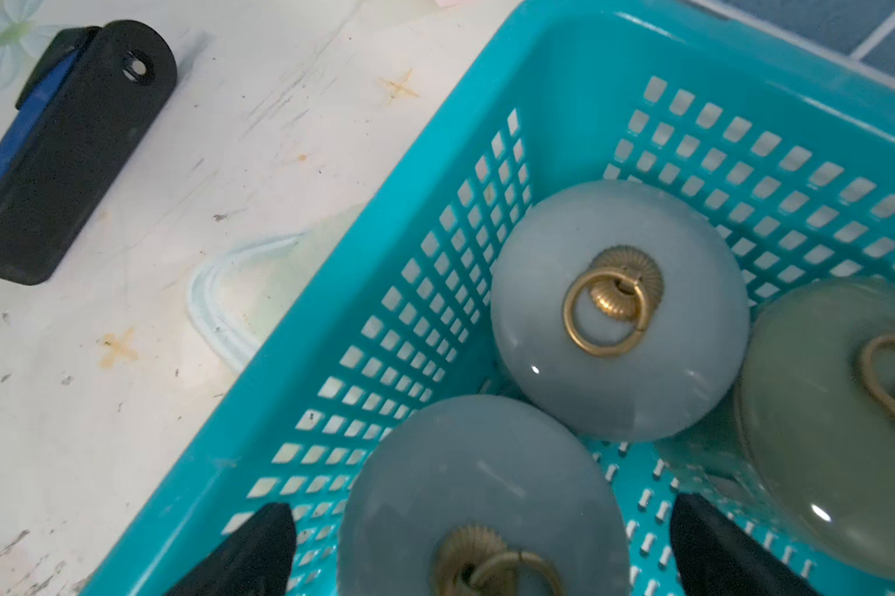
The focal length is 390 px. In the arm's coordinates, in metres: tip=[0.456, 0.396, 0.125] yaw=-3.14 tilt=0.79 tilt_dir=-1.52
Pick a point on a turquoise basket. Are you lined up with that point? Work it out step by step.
Turquoise basket: pixel (837, 181)
Where the gripper would land if lowered vertically: (472, 503)
Gap right in the image ≈ 0.126 m
Gap up in the image ≈ 0.095 m
Image right, in the arm's axes = (cos(yaw), sin(yaw)) = (cos(-3.14), sin(-3.14)) = (-1.000, -0.002)
Image up, in the arm's axes = (-sin(yaw), cos(yaw)) = (0.002, -1.000)
Move = gap right × image right + gap up × image up = 0.126 × (-1.000, -0.002) + 0.095 × (0.002, -1.000) = (-0.126, -0.095) m
Goal = tip + move = (0.456, 0.396) + (-0.126, -0.095) = (0.330, 0.301) m
Distance to move = √((-0.126)² + (-0.095)²) = 0.158 m
Lined up (within 0.02 m)? 0.158 ≥ 0.02, so no
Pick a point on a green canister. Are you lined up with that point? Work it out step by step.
Green canister: pixel (864, 441)
Where the gripper would land if lowered vertically: (472, 503)
Gap right in the image ≈ 0.107 m
Gap up in the image ≈ 0.016 m
Image right, in the arm's axes = (cos(yaw), sin(yaw)) = (cos(-3.14), sin(-3.14)) = (-1.000, -0.002)
Image up, in the arm's axes = (-sin(yaw), cos(yaw)) = (0.002, -1.000)
Move = gap right × image right + gap up × image up = 0.107 × (-1.000, -0.002) + 0.016 × (0.002, -1.000) = (-0.107, -0.016) m
Goal = tip + move = (0.456, 0.396) + (-0.107, -0.016) = (0.349, 0.380) m
Distance to move = √((-0.107)² + (-0.016)²) = 0.108 m
Lined up (within 0.02 m)? 0.108 ≥ 0.02, so no
